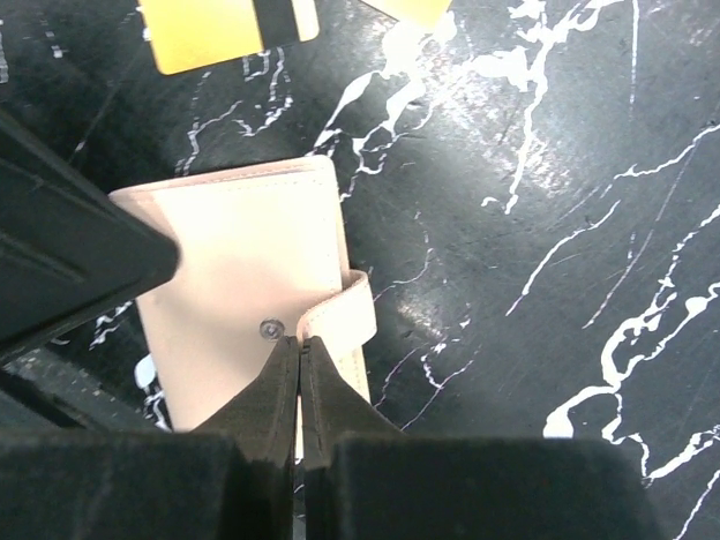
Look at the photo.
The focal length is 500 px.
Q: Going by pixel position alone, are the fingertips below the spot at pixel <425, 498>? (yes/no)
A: No.
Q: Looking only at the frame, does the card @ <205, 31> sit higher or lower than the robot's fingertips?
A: The card @ <205, 31> is higher in the frame.
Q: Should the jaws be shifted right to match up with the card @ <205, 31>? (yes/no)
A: No
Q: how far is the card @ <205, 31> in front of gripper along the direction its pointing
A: 8.5 cm in the pointing direction.
